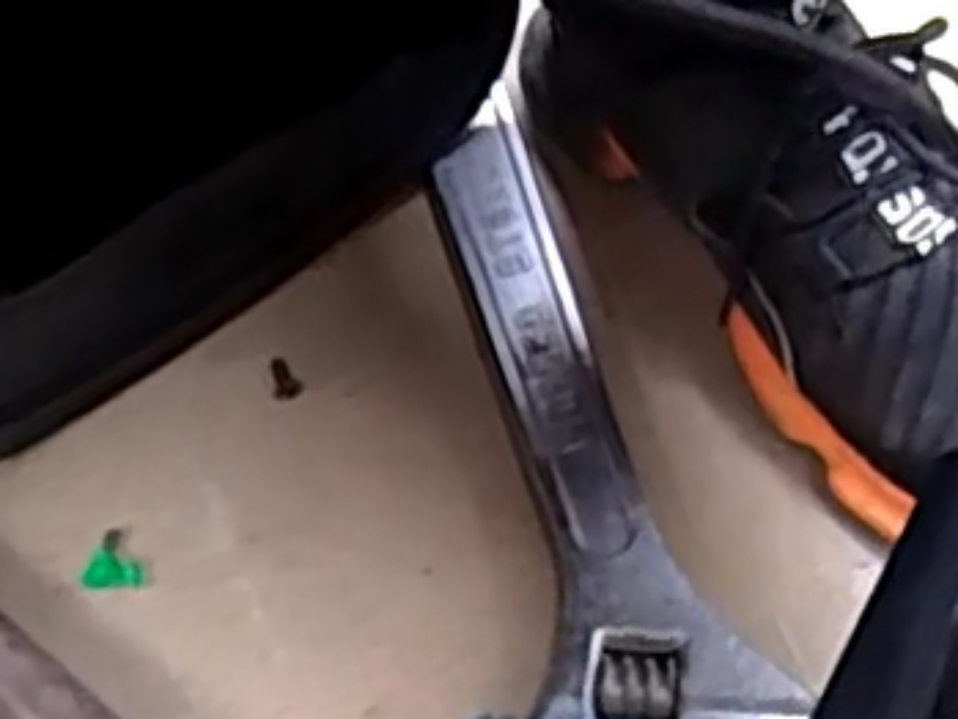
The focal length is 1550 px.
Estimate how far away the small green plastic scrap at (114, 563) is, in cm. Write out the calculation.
Edges: (79, 576), (149, 576)
True span ≈ 2.2 cm
Apparent span = 149 − 79 = 70 px
Depth = focal length × true span / apparent span = 1550 × 2.2 / 70 = 48.7 cm
